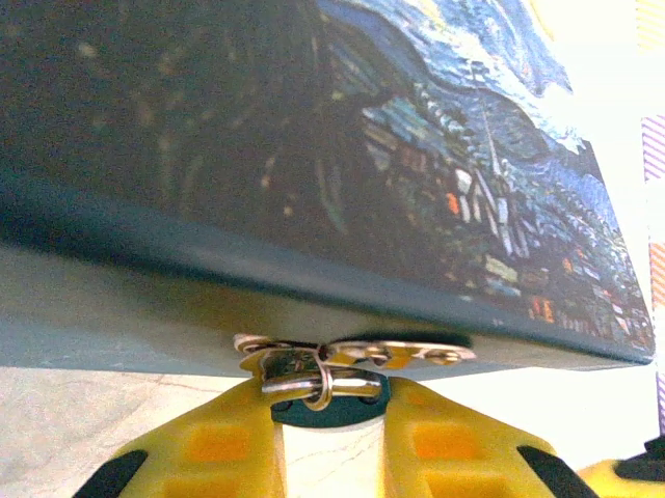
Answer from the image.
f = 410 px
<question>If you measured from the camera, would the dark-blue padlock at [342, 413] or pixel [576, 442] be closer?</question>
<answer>dark-blue padlock at [342, 413]</answer>
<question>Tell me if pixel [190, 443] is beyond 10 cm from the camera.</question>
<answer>No</answer>
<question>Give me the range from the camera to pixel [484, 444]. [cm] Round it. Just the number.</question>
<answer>7</answer>
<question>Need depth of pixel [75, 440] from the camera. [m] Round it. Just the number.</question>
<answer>0.11</answer>
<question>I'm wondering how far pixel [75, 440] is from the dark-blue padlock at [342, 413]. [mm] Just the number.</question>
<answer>78</answer>
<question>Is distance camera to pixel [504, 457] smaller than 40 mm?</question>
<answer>No</answer>
